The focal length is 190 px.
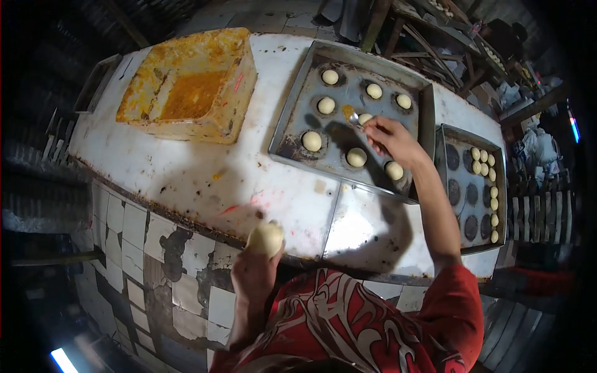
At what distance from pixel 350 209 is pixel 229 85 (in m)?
0.41

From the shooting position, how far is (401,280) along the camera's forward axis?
457mm

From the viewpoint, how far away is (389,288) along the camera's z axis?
1.21 metres

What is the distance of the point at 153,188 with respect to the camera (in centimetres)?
49.0

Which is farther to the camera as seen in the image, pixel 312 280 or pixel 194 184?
pixel 194 184

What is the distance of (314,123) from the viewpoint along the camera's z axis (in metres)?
0.50

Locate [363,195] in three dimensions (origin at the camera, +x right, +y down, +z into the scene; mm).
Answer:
(181, 22, 478)

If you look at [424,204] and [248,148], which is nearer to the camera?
[424,204]

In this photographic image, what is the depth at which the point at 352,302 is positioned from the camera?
0.29 metres

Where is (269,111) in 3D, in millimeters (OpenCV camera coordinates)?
(-72, -213, 508)

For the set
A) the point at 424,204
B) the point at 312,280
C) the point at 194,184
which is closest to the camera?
the point at 424,204

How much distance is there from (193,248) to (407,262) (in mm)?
1480

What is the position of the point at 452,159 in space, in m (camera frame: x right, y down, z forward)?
(0.534, -0.094, 0.476)

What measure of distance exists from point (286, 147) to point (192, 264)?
1370 millimetres

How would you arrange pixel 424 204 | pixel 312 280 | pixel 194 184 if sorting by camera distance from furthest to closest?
1. pixel 194 184
2. pixel 312 280
3. pixel 424 204

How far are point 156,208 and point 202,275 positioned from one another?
3.594 ft

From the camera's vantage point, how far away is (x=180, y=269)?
4.273 ft

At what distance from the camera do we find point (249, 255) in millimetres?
300

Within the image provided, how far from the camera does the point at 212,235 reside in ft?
1.61

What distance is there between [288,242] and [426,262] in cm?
42.3

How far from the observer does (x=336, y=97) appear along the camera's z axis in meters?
0.51

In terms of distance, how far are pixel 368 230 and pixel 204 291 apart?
4.815ft
